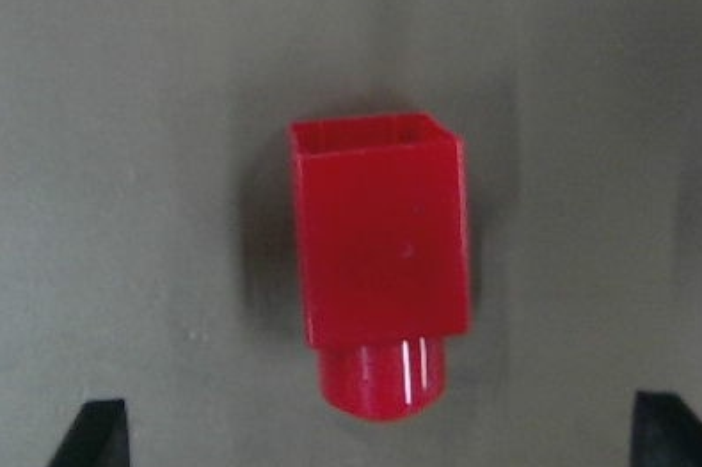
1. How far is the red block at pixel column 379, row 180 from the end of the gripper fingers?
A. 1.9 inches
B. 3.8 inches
A. 1.9 inches
